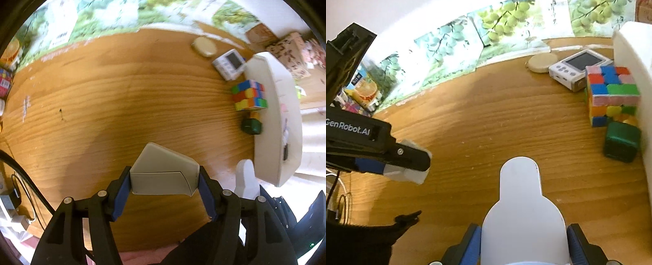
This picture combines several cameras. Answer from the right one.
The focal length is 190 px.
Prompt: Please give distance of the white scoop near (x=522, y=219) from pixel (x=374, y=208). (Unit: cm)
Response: Approximately 30.0 centimeters.

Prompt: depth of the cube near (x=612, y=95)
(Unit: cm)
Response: 16.4 centimeters, roughly.

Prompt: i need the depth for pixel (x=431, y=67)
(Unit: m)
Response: The depth is 0.492 meters.

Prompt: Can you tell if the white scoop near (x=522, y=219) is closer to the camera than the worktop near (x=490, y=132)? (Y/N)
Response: Y.

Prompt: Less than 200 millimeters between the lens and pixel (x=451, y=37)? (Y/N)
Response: N.

